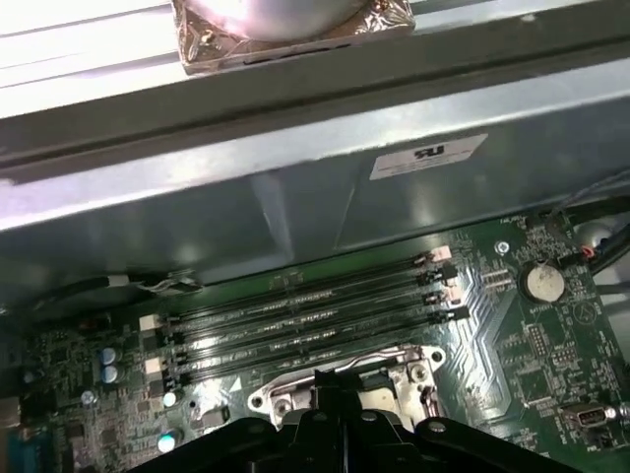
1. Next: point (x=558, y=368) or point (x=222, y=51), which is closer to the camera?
Point (x=558, y=368)
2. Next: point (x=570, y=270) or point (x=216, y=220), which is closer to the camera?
Point (x=216, y=220)
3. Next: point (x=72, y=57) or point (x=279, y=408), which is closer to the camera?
Point (x=279, y=408)
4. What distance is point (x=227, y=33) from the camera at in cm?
Around 26.1 centimetres
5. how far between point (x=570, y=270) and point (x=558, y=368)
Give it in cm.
Around 5.4 centimetres
